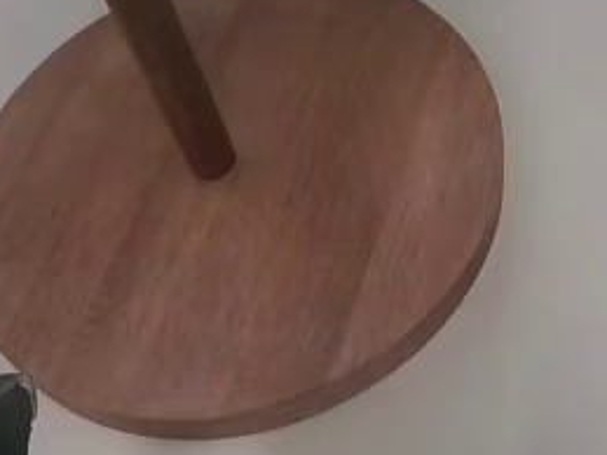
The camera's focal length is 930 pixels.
point column 479, row 83 distance from lens = 22.8 centimetres
camera-to-point column 106, row 64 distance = 25.9 centimetres
3D distance between point column 216, row 148 and point column 479, row 83 = 6.5 centimetres
point column 535, row 423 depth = 18.6 centimetres
camera-to-point column 605, row 259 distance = 20.5 centimetres
camera range to point column 216, row 148 = 21.9 centimetres
measured depth of point column 191, row 155 = 22.0 centimetres
point column 298, row 43 distance to camera = 24.8 centimetres
